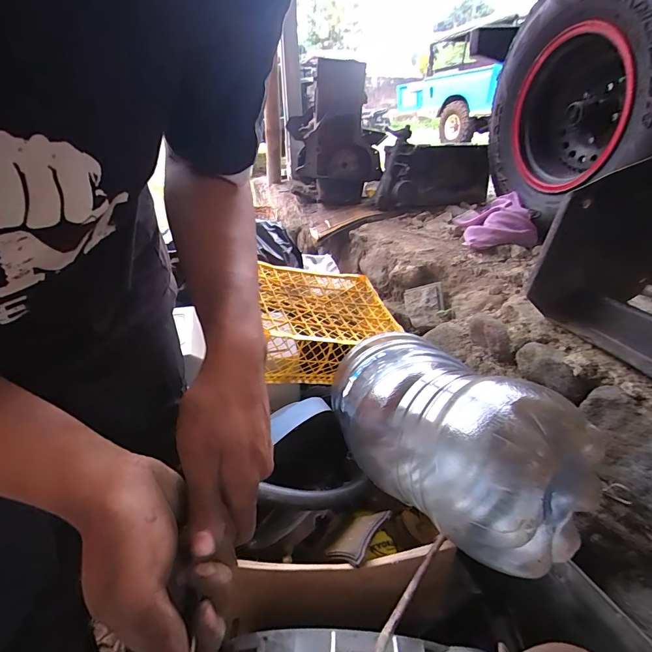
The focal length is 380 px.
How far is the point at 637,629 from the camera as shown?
53.1 centimetres

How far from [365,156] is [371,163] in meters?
0.036

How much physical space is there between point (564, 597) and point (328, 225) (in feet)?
4.087

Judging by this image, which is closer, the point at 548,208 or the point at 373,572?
the point at 373,572

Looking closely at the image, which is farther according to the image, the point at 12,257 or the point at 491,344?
the point at 491,344

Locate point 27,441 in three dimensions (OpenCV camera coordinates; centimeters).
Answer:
(-19.3, 7.4, 24.5)

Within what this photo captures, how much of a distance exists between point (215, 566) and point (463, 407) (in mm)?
426

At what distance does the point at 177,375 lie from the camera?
48.4 cm

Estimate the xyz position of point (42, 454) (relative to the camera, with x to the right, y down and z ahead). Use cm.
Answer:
(-18.0, 8.2, 24.1)

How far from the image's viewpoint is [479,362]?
0.814m

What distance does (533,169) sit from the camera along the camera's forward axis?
110.8 cm

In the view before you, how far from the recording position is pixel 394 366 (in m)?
0.651

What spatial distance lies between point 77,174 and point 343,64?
4.642ft

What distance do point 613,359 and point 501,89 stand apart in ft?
3.068

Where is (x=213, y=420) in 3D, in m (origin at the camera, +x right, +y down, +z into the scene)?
(-0.077, 0.065, 0.258)

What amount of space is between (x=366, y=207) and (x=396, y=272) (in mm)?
498

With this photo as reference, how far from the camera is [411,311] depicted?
1040 millimetres

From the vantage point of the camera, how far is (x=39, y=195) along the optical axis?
201 millimetres

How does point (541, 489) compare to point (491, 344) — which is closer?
point (541, 489)

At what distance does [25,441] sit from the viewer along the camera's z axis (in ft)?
0.801

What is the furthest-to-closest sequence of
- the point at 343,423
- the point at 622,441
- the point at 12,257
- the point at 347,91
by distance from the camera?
the point at 347,91, the point at 343,423, the point at 622,441, the point at 12,257

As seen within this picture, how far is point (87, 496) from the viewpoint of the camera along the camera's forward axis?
0.230 metres

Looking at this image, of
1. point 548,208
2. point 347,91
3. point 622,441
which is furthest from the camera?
point 347,91
